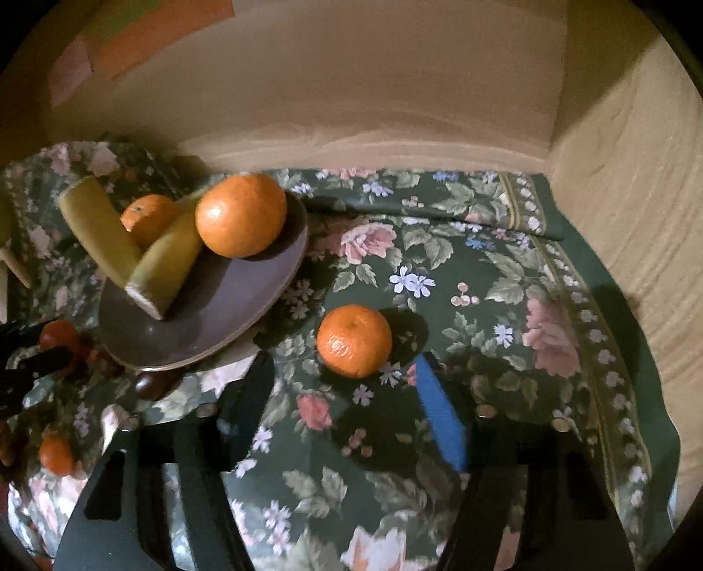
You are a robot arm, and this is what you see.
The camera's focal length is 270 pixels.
Input: Find the difference in distance from the camera, pixel (190,285) versus pixel (531,363). Give it in centimeters. Round it.
Output: 5cm.
Input: Please report the distance between the lens and pixel (273,73). Give it in centimeters. Round it.
Output: 19cm.
Input: How far do you reckon pixel (531,363) is from pixel (460,141), in centimeters? Round it.
Output: 21cm.
Input: So how far is pixel (190,285) from pixel (140,255), in centimeters? Round it.
Output: 5cm.
Input: Judging by depth only, is pixel (178,195) nearer to the viewer than pixel (140,255)?
Output: No.
